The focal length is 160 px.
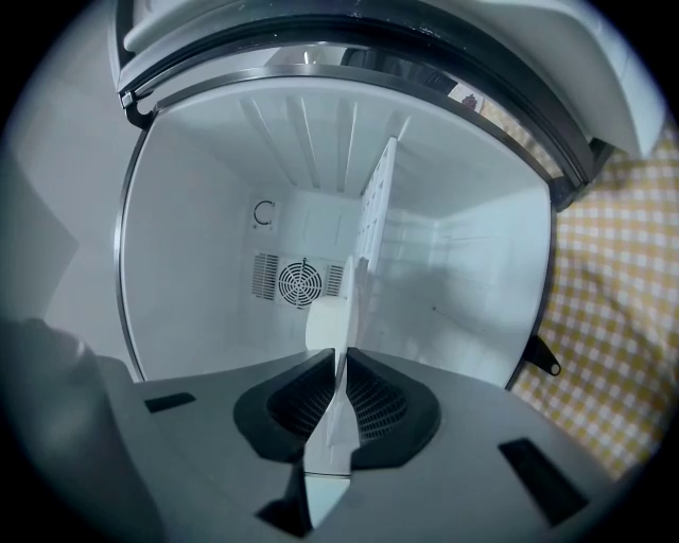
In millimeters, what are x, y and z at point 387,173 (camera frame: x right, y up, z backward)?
(39, 78, -114)

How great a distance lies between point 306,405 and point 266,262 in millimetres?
263

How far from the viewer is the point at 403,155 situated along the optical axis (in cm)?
13.0

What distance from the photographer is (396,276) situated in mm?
295

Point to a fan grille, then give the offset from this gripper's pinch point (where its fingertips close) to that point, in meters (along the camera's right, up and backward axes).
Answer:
(301, 281), offset (-0.059, 0.035, -0.178)

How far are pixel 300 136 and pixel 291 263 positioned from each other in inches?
8.03

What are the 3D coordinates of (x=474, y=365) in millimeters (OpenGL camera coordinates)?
(175, -121, -153)

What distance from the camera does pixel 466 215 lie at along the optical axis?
0.688 feet

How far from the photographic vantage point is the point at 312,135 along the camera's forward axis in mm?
125

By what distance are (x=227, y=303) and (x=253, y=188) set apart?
0.727 ft

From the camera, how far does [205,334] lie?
0.210 meters

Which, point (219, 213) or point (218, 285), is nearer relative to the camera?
point (219, 213)

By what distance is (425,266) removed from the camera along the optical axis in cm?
29.1

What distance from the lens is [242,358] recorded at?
27.8 centimetres

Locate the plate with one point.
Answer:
(340, 313)

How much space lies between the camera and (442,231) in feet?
0.879

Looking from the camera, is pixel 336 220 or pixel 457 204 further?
pixel 336 220

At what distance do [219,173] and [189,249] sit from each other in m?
0.115

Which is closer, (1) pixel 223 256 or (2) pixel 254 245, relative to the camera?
(1) pixel 223 256
